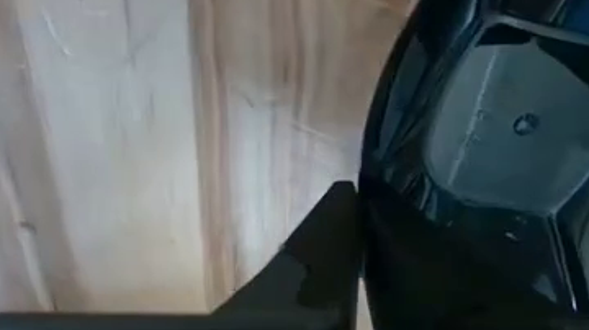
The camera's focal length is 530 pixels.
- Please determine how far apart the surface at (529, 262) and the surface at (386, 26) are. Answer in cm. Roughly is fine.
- Best guess: 6 cm.
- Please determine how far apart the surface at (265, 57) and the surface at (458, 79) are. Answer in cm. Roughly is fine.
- Best guess: 4 cm.
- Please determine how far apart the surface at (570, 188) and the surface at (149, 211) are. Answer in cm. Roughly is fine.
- Best guess: 9 cm.
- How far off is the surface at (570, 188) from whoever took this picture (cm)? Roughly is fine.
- The camera is 11 cm from the surface at (570, 188).
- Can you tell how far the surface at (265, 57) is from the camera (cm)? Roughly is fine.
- The surface at (265, 57) sits about 11 cm away.
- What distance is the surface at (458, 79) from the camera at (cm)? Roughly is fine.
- Depth: 10 cm.
